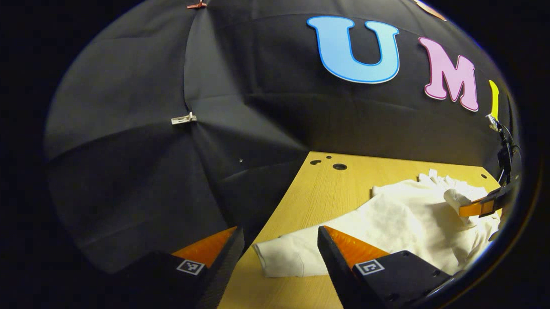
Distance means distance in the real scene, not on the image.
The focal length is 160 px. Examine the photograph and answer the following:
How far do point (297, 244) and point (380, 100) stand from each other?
1.813 ft

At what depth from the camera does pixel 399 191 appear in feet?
0.978

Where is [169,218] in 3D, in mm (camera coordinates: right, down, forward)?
(-345, 231, 394)

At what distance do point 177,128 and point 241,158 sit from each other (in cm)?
28.8

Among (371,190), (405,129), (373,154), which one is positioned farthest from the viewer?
(373,154)

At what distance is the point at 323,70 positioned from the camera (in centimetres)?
45.4

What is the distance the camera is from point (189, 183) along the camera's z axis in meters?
0.493

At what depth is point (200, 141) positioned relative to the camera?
1.766ft

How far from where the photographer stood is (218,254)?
8.3cm

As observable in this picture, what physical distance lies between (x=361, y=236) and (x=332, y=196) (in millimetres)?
151

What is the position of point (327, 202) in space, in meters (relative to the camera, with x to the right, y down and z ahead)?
(0.125, 0.129, 0.350)

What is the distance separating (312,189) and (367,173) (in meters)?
0.213

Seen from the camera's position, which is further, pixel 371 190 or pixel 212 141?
pixel 212 141

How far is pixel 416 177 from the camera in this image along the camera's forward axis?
1.291ft

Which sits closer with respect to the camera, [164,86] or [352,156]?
[164,86]

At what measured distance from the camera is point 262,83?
1.780 ft

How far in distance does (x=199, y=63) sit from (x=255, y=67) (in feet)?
0.728

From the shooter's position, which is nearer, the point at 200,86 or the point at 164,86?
the point at 164,86

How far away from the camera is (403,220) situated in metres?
0.213

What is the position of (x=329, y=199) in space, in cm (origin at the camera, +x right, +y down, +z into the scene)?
(13.4, 12.5, 36.1)

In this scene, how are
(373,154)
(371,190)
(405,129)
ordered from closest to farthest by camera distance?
(371,190) → (405,129) → (373,154)

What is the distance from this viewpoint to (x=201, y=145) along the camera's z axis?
1.780 ft

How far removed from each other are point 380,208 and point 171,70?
0.770 m
